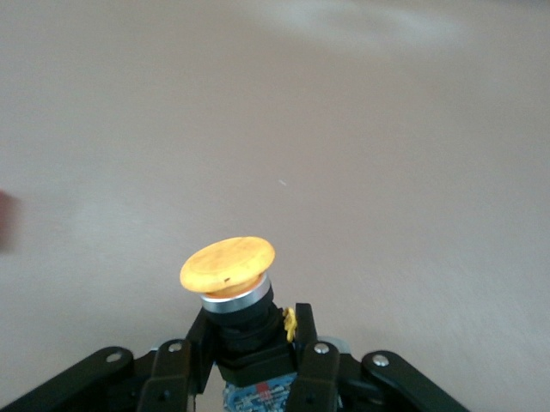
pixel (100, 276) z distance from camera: 32 centimeters
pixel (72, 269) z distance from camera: 33 centimeters
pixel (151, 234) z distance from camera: 33 centimeters
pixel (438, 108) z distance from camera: 34 centimeters
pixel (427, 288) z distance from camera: 29 centimeters
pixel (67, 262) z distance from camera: 33 centimeters
